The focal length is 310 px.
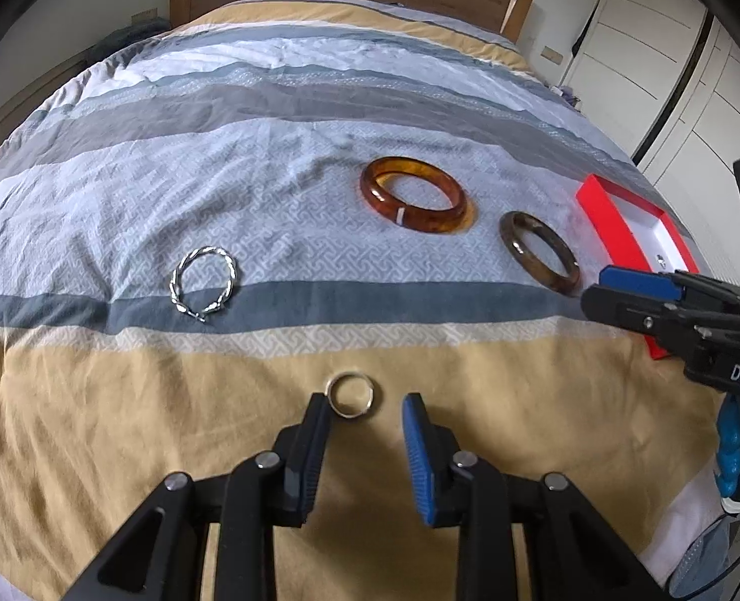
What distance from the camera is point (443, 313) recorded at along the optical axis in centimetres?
15.4

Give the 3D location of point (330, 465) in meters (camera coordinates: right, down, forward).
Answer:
(-0.015, 0.063, 0.106)

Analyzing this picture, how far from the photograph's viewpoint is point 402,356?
0.453 ft

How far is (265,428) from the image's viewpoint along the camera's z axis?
10.8 centimetres

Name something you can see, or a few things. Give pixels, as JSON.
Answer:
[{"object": "small metal ring", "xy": [350, 415]}, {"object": "twisted silver bracelet", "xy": [231, 275]}]

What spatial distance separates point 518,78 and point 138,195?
123.7 centimetres

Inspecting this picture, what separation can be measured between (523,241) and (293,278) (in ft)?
0.54

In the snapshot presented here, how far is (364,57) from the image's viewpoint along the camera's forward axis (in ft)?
1.52

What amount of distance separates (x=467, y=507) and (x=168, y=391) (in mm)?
120

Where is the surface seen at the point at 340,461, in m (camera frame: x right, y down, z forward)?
(-0.011, 0.062, 0.108)

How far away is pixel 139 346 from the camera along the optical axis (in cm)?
11.4

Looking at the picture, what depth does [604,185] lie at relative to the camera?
0.866ft

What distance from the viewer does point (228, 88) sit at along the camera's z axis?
0.948 feet

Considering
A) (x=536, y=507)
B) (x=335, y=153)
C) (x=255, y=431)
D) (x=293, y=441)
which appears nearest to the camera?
(x=536, y=507)

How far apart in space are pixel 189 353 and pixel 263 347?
35 mm

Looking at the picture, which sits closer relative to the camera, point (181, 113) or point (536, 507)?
point (536, 507)

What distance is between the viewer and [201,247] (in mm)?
149

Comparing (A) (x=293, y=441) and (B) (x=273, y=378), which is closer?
(A) (x=293, y=441)
